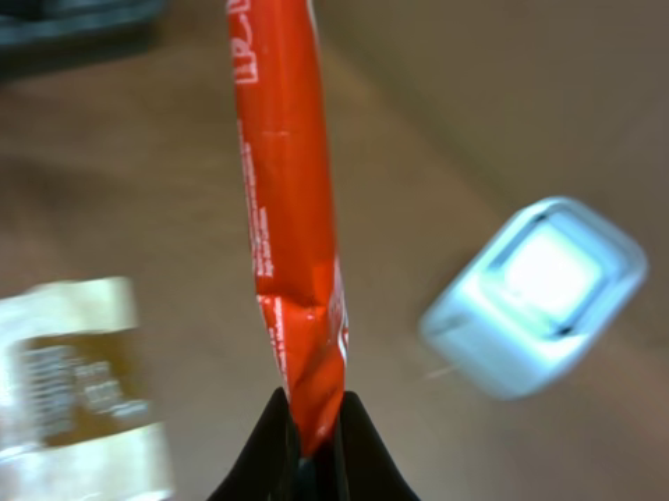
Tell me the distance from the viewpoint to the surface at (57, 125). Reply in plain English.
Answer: 40.6 cm.
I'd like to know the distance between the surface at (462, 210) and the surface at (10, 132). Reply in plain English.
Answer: About 42.0 cm.
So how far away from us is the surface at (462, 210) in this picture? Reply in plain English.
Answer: I'd say 44.1 cm.
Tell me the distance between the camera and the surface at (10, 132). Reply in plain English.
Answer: The camera is 39.1 cm from the surface at (10, 132).
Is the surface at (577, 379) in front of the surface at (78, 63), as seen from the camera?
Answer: yes
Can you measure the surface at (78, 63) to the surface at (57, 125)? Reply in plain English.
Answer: Best guess: 8.5 cm.
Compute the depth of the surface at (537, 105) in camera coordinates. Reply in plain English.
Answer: Looks like 40.5 cm.
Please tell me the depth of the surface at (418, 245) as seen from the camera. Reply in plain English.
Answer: Its depth is about 40.7 cm.
